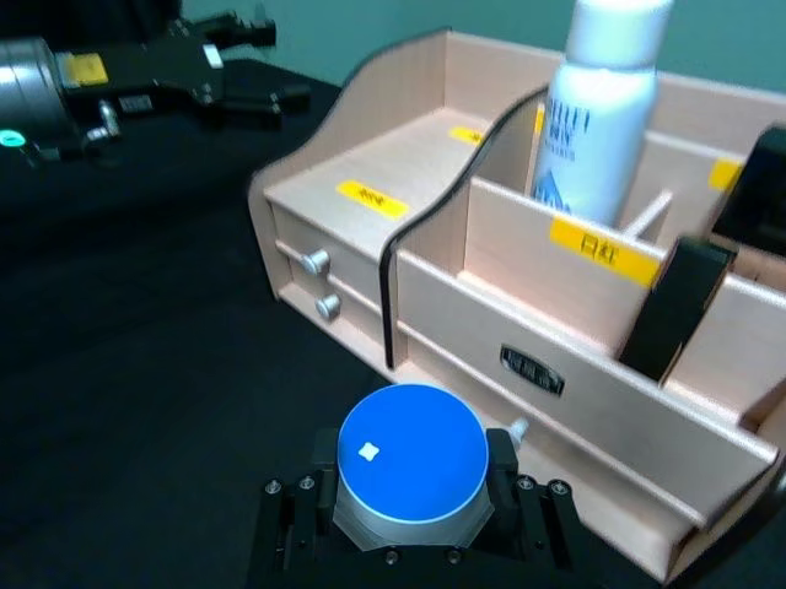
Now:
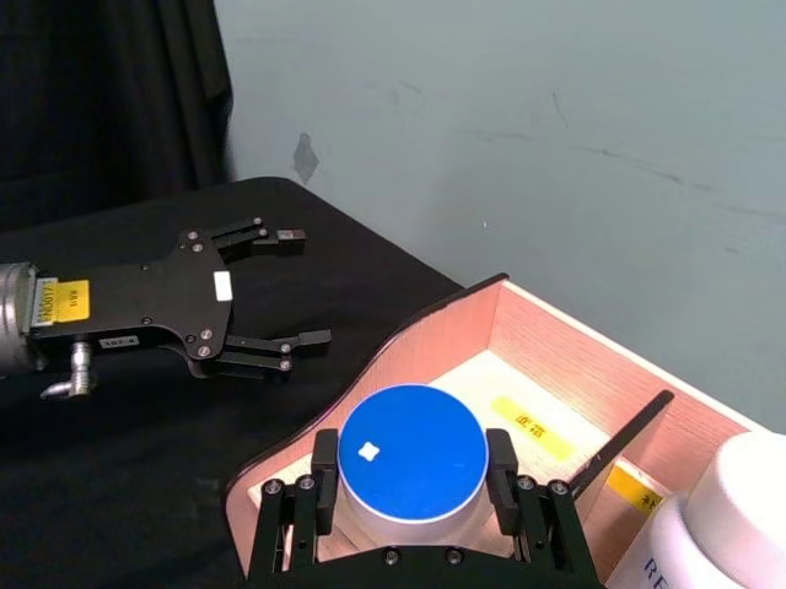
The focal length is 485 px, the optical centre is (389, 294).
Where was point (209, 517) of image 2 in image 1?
[232, 272]
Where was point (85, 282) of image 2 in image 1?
[96, 55]
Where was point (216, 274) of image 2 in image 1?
[205, 47]
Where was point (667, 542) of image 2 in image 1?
[558, 81]
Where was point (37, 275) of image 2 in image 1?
[52, 50]
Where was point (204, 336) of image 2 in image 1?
[205, 89]
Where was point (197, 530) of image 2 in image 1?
[224, 280]
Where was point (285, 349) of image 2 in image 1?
[273, 97]
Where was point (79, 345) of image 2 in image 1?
[104, 102]
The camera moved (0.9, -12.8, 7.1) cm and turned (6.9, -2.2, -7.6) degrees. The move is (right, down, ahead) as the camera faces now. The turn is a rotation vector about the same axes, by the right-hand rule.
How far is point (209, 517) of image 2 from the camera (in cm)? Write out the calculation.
Same point in image 1: (232, 272)
Lens distortion: small
Without the rotation = (232, 272) rotated by (-6.9, 2.2, 7.6) degrees = (253, 311)
Disparity in y = 311 − 517 = -206 px
Pixels from centre = 311 − 294 = 17 px
Depth = (focal length × move down − pixels from centre × move ahead) ÷ disparity = (485 × (-12.8) − 17 × 7.1) ÷ (-206) = (-6208 − 120.7) ÷ (-206) = -6328.7 ÷ (-206) = 30.7 cm
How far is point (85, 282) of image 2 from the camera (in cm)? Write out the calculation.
Same point in image 1: (96, 55)
Lens distortion: small
Without the rotation = (96, 55) rotated by (-6.9, 2.2, 7.6) degrees = (163, 96)
Disparity in y = 96 − 282 = -186 px
Pixels from centre = 96 − 294 = -198 px
Depth = (focal length × move down − pixels from centre × move ahead) ÷ disparity = (485 × (-12.8) − (-198) × 7.1) ÷ (-186) = (-6208 − (-1405.8)) ÷ (-186) = -4802.2 ÷ (-186) = 25.8 cm
